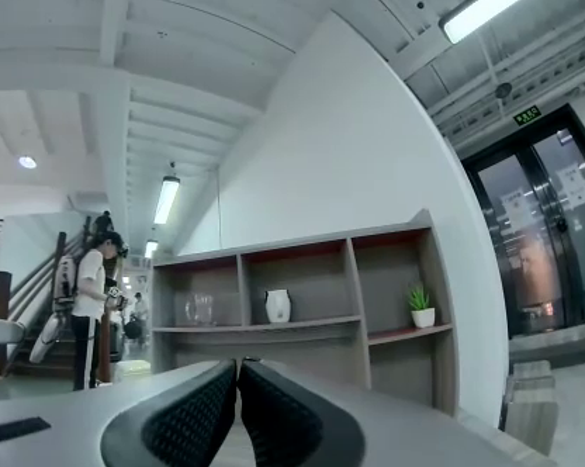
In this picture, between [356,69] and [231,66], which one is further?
[231,66]

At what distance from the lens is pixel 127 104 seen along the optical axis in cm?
129.6

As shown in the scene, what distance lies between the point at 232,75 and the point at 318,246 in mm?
1692

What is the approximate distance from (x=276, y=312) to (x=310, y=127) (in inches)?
44.37

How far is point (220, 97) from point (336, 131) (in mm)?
1028

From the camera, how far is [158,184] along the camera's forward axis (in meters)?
2.555

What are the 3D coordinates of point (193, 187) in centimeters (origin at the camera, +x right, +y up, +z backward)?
(-139.4, 68.6, -281.5)

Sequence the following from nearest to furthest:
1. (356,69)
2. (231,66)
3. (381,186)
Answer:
(381,186) < (356,69) < (231,66)

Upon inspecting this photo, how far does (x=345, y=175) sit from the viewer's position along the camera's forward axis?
1.044 metres

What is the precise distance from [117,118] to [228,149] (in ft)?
3.988

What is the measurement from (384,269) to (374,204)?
32.8 cm

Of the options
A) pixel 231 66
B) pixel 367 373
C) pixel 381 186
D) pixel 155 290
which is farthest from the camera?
pixel 231 66

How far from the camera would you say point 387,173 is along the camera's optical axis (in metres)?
0.873

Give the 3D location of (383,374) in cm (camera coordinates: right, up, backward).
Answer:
(30.0, -42.2, -57.8)

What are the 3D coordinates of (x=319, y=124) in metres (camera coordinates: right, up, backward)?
(0.175, 0.628, -1.204)

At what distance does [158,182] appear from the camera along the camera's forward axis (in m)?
2.496

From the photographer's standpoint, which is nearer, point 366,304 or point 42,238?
point 366,304

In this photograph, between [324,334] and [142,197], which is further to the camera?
[142,197]

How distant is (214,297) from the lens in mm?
682

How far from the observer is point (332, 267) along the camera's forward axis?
0.698m

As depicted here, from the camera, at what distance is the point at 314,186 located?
1201 millimetres

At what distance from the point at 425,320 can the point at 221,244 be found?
77.55 inches

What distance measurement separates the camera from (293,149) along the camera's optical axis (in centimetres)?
137.7
